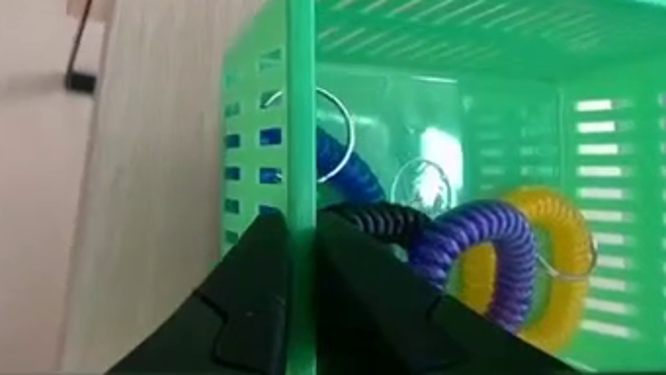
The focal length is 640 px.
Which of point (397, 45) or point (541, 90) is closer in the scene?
point (397, 45)

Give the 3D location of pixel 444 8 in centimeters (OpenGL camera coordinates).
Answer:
(2.5, 4.2, -14.9)

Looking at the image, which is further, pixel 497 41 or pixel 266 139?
pixel 497 41

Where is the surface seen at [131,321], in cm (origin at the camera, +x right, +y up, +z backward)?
(-5.0, -3.3, -15.6)

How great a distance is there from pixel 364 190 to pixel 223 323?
0.352ft

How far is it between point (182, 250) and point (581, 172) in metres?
0.128

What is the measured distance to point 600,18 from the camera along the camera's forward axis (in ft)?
0.530

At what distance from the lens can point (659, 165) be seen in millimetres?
198

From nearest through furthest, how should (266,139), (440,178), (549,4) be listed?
(266,139) < (549,4) < (440,178)

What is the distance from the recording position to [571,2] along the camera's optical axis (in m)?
0.151

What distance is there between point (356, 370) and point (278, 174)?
4.2cm

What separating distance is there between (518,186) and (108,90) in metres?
0.126

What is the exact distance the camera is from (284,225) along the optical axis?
0.101 meters

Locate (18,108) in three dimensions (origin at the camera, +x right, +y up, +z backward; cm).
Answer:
(-15.2, 3.8, -28.9)

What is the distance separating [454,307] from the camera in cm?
7.5

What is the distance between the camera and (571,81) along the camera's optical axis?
212 millimetres

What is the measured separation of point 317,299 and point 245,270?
1.9cm

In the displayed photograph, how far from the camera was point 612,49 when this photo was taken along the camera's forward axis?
18.6 centimetres

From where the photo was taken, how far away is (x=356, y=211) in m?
0.154

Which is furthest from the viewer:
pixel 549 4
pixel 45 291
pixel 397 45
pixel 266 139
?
pixel 45 291

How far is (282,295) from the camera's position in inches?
3.00

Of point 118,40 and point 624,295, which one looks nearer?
point 118,40
